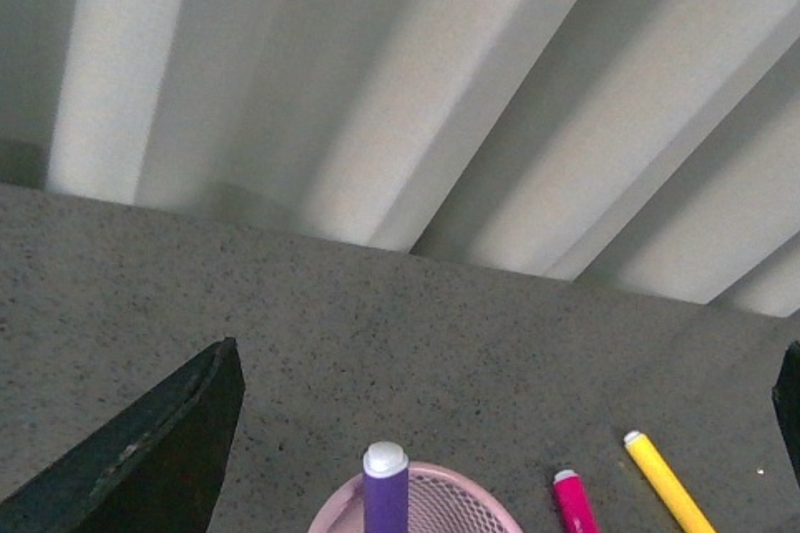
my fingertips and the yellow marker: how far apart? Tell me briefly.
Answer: Around 38.7 centimetres, I'd say.
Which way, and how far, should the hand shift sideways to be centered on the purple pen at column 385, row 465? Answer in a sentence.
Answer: My estimate is 2.7 centimetres left.
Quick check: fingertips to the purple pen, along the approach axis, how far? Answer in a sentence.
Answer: It's 6.6 centimetres.
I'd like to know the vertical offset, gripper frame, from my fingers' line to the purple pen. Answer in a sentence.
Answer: The purple pen is 9.9 centimetres down.
